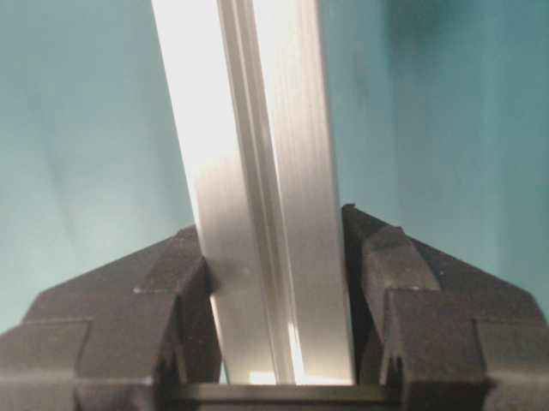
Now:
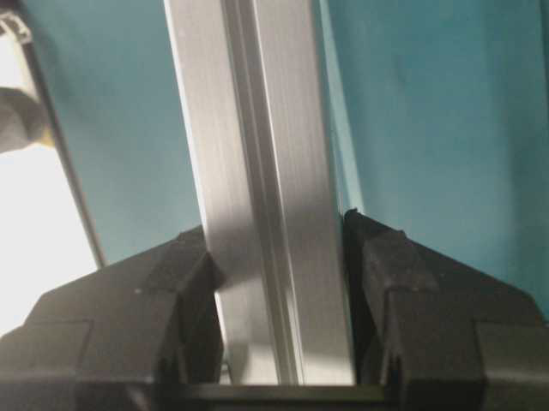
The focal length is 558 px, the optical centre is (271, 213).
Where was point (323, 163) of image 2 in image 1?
moved
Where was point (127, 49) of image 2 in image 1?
out of view
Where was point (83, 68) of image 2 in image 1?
out of view
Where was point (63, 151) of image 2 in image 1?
out of view
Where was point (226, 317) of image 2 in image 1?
moved
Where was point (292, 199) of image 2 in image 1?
moved
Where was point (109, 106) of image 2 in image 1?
out of view
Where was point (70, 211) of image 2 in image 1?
out of view
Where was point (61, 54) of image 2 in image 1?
out of view
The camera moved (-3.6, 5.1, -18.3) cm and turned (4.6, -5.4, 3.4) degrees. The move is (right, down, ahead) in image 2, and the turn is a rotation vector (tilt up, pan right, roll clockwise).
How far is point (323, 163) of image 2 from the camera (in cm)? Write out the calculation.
Same point in image 1: it moved, so can't triangulate
Estimated depth ~ 11.6 cm
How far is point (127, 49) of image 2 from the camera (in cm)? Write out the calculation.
Same point in image 1: out of view, so can't triangulate
Estimated depth ~ 52.8 cm
